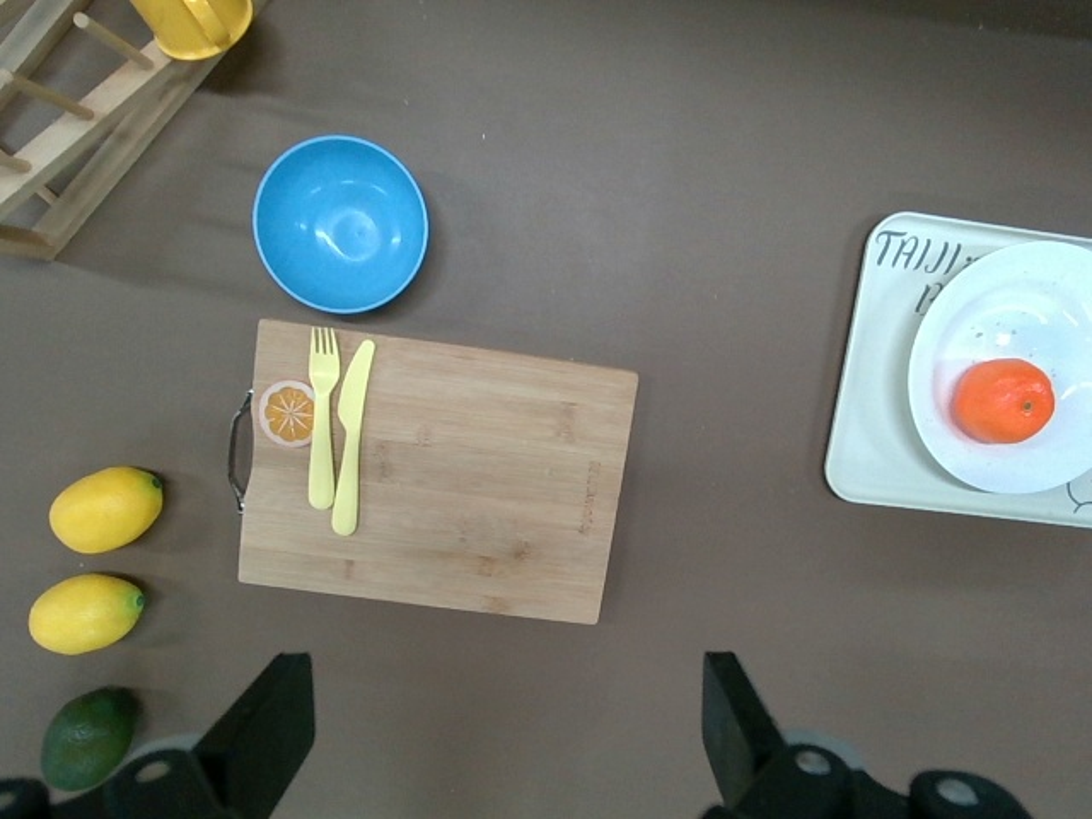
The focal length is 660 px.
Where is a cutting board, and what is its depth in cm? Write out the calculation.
Position in the image: (495, 451)
Opposite edges: (253, 450), (618, 498)
Apparent size = sqrt((618 - 253)^2 + (498 - 450)^2) = 368 px
True size: about 32.7 cm
Depth = focal length * true size / apparent size = 660 * 32.7 / 368 = 58.6 cm
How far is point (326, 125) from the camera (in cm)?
55.8
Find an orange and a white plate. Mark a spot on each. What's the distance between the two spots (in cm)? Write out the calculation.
Orange: at (1002, 401), depth: about 55.9 cm
White plate: at (1021, 302), depth: about 60.7 cm
Gap across the image: about 10.6 cm
Depth gap = 60.7 - 55.9 = 4.8 cm
Distance = sqrt(gap across the image^2 + depth gap^2) = sqrt(10.6^2 + 4.8^2) = 11.6 cm
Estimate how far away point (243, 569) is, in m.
0.595
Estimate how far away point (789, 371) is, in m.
0.608
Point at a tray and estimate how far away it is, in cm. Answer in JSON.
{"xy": [881, 464], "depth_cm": 62.2}
